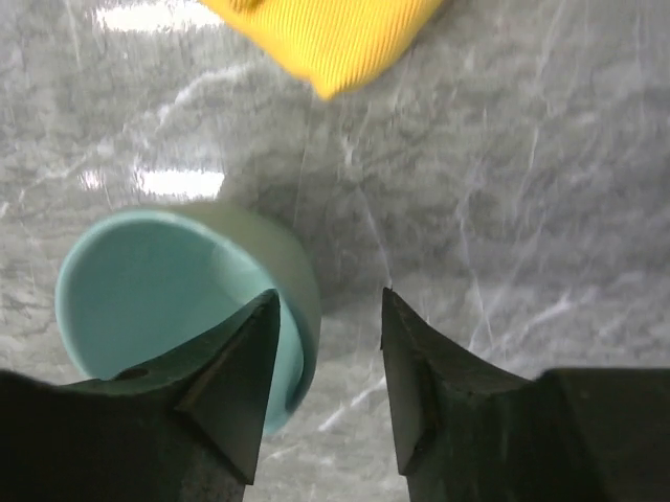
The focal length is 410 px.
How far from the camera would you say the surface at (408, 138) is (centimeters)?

The surface at (408, 138) lies at roughly 14.5 cm from the camera.

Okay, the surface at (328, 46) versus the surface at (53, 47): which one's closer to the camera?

Weighing the surface at (328, 46) against the surface at (53, 47) for camera distance, the nearer is the surface at (328, 46).

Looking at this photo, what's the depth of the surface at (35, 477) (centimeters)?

The distance from the camera to the surface at (35, 477) is 3.6 cm.

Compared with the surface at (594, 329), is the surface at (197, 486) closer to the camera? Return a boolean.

true

